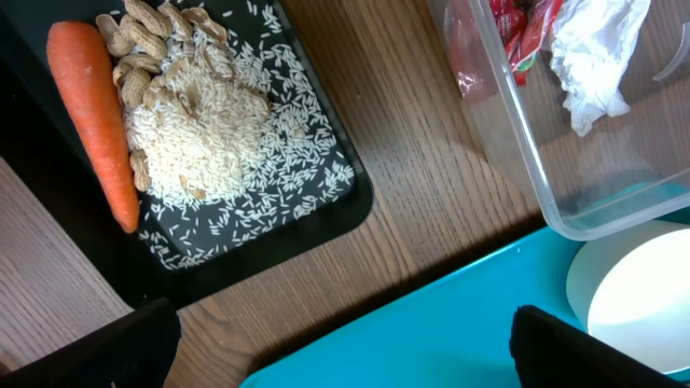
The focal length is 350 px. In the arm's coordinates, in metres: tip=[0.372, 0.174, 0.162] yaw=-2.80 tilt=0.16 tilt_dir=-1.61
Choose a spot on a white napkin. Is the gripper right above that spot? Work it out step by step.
White napkin: at (597, 25)
Where the gripper would land: (332, 172)
Offset right in the image: about 0.155 m
Offset up in the image: about 0.096 m
Image right, in the arm's axes = (cos(yaw), sin(yaw)) = (cos(-2.80), sin(-2.80)) = (-0.942, -0.335)
Image up, in the arm's axes = (-sin(yaw), cos(yaw)) = (0.335, -0.942)
Move = offset right * image right + offset up * image up = 0.155 * (-0.942, -0.335) + 0.096 * (0.335, -0.942) = (-0.114, -0.142) m
Target = tip + move = (0.372, 0.174) + (-0.114, -0.142) = (0.258, 0.032) m
Distance to move = sqrt((-0.114)^2 + (-0.142)^2) = 0.182 m
Lined up (within 0.02 m)? 0.182 >= 0.02, so no
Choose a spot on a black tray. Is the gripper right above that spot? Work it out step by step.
Black tray: at (41, 150)
Where the gripper would land: (332, 172)
Offset right in the image: about -0.188 m
Offset up in the image: about 0.019 m
Image right, in the arm's axes = (cos(yaw), sin(yaw)) = (cos(-2.80), sin(-2.80)) = (-0.942, -0.335)
Image up, in the arm's axes = (-sin(yaw), cos(yaw)) = (0.335, -0.942)
Move = offset right * image right + offset up * image up = -0.188 * (-0.942, -0.335) + 0.019 * (0.335, -0.942) = (0.183, 0.045) m
Target = tip + move = (0.372, 0.174) + (0.183, 0.045) = (0.555, 0.219) m
Distance to move = sqrt(0.183^2 + 0.045^2) = 0.188 m
Lined up (within 0.02 m)? 0.188 >= 0.02, so no
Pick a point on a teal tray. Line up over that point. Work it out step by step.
Teal tray: at (429, 343)
Where the gripper would land: (332, 172)
Offset right in the image: about 0.084 m
Offset up in the image: about -0.154 m
Image right, in the arm's axes = (cos(yaw), sin(yaw)) = (cos(-2.80), sin(-2.80)) = (-0.942, -0.335)
Image up, in the arm's axes = (-sin(yaw), cos(yaw)) = (0.335, -0.942)
Move = offset right * image right + offset up * image up = 0.084 * (-0.942, -0.335) + (-0.154) * (0.335, -0.942) = (-0.131, 0.117) m
Target = tip + move = (0.372, 0.174) + (-0.131, 0.117) = (0.241, 0.291) m
Distance to move = sqrt((-0.131)^2 + 0.117^2) = 0.176 m
Lined up before moving (within 0.02 m)? 0.176 >= 0.02, so no
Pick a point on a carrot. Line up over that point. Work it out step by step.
Carrot: at (78, 52)
Where the gripper would land: (332, 172)
Offset right in the image: about -0.146 m
Offset up in the image: about 0.077 m
Image right, in the arm's axes = (cos(yaw), sin(yaw)) = (cos(-2.80), sin(-2.80)) = (-0.942, -0.335)
Image up, in the arm's axes = (-sin(yaw), cos(yaw)) = (0.335, -0.942)
Move = offset right * image right + offset up * image up = -0.146 * (-0.942, -0.335) + 0.077 * (0.335, -0.942) = (0.163, -0.024) m
Target = tip + move = (0.372, 0.174) + (0.163, -0.024) = (0.535, 0.150) m
Distance to move = sqrt(0.163^2 + (-0.024)^2) = 0.165 m
Lined up before moving (within 0.02 m)? 0.165 >= 0.02, so no
